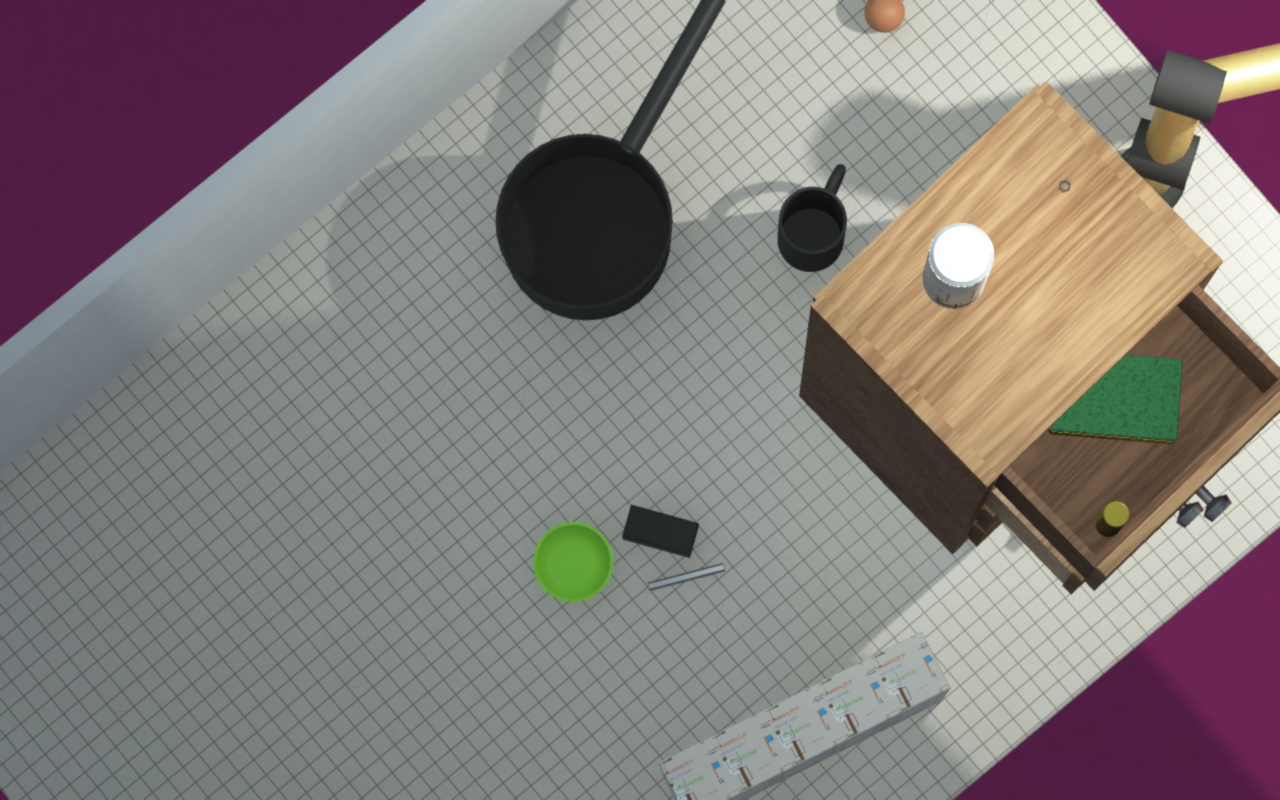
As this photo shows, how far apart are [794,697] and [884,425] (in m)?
0.298

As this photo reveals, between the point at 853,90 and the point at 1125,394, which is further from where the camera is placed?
the point at 853,90

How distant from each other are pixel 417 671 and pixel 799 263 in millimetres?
540

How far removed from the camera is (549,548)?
4.602 meters

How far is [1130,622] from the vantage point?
4.589 metres

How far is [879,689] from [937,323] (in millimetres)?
497

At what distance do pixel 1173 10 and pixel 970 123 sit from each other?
1040 millimetres

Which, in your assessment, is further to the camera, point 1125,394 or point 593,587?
point 593,587

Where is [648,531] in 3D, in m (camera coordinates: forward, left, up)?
(4.574, -0.008, -0.126)

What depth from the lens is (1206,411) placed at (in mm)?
4154

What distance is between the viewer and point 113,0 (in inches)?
222.52

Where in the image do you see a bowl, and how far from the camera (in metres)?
(573, 561), 4.602 metres

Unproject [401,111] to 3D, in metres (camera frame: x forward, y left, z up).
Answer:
(4.528, 0.227, 0.275)

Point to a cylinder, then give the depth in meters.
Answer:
(1112, 519), 4.056 meters

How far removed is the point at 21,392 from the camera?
14.404 feet

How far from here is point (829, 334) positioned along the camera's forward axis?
4074mm

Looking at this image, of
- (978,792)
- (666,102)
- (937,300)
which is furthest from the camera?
(978,792)

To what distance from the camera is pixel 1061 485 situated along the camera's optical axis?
13.607 feet

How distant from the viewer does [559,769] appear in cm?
458.0
